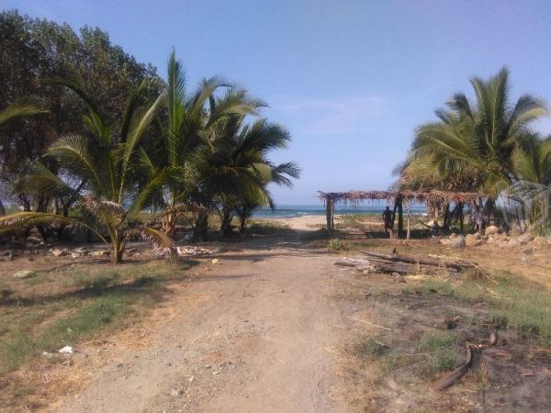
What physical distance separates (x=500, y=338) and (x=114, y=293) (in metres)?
5.66

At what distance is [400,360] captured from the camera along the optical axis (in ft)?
16.6

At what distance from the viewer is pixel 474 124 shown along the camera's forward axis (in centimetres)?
1830

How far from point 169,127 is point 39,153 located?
6448mm

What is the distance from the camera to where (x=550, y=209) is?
1588cm

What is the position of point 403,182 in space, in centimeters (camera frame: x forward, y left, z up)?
(2161, -566, 107)

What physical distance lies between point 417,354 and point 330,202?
1444 cm

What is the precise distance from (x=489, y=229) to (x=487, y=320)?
41.8ft

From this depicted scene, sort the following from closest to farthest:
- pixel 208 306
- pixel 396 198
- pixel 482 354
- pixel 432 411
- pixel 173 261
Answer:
pixel 432 411 < pixel 482 354 < pixel 208 306 < pixel 173 261 < pixel 396 198

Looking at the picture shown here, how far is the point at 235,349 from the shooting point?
5.43 meters

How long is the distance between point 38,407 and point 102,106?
13.3m

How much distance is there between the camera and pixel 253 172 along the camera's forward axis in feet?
52.3

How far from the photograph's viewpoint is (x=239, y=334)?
5.94 metres

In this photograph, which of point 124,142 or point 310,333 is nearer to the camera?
point 310,333

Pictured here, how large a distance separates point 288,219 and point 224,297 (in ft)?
114

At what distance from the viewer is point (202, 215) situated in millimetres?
16031

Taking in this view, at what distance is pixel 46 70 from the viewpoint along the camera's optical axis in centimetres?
1511

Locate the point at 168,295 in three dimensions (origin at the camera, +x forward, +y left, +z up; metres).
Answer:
(7.98, 1.74, -1.46)

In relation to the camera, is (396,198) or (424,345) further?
(396,198)

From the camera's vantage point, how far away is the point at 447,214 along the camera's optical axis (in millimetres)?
20906

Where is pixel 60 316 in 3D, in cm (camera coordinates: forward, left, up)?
(672, 296, -151)

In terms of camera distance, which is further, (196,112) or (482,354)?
(196,112)

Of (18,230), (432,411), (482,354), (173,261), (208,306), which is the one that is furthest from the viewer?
(18,230)
